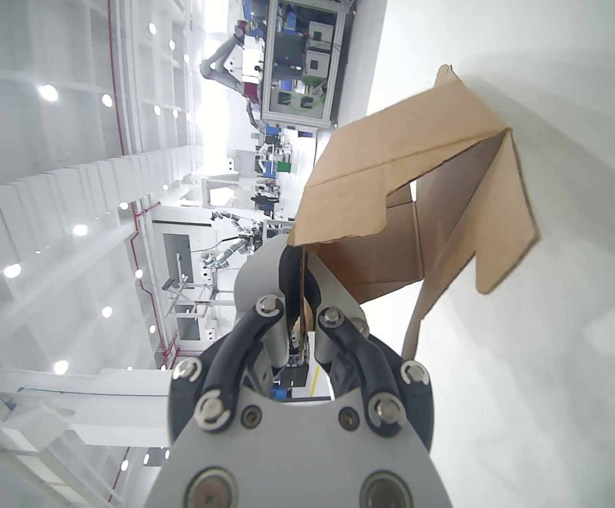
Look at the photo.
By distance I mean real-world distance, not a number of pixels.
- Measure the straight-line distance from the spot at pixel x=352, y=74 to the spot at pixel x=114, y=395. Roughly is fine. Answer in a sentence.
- Between the spot at pixel x=352, y=74 and the spot at pixel x=114, y=395, the distance is 6.7m.
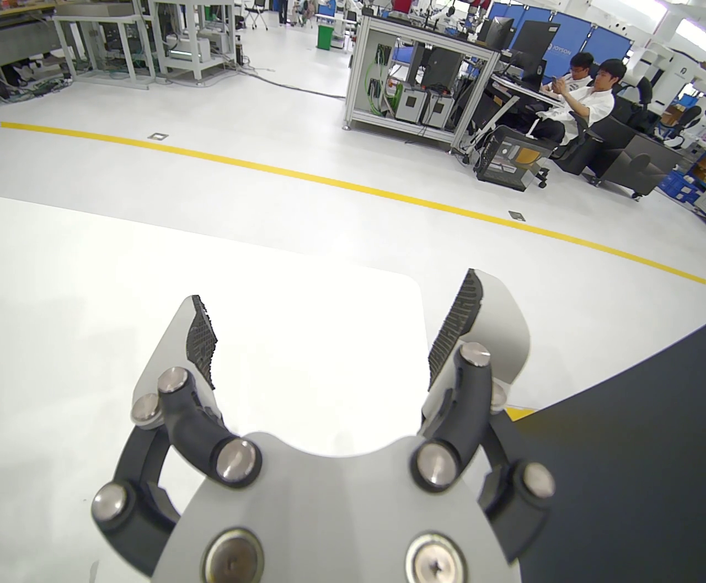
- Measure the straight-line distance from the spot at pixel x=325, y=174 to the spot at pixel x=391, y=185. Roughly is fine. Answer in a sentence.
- Between the spot at pixel x=325, y=174 and the spot at pixel x=391, y=185, the distance is 0.5m.
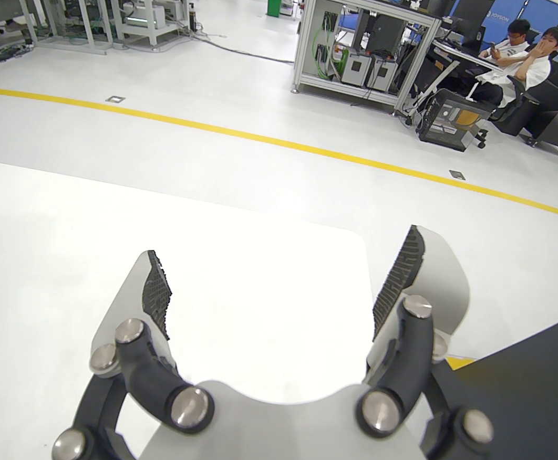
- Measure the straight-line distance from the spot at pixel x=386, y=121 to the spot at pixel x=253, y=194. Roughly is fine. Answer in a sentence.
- Between the spot at pixel x=386, y=121 and the spot at pixel x=253, y=194, the distance is 1.9m.
